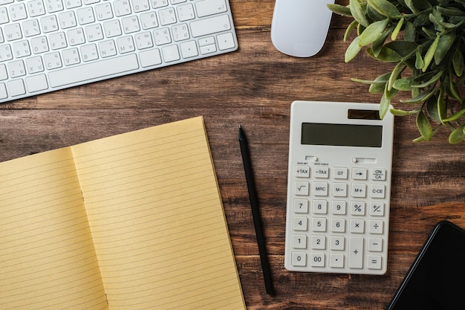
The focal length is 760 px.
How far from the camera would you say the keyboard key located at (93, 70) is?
775 mm
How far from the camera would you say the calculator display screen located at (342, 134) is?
773 mm
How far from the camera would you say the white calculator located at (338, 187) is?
769 mm
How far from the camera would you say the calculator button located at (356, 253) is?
769 mm
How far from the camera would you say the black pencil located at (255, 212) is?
778 mm
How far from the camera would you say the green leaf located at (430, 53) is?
586 mm
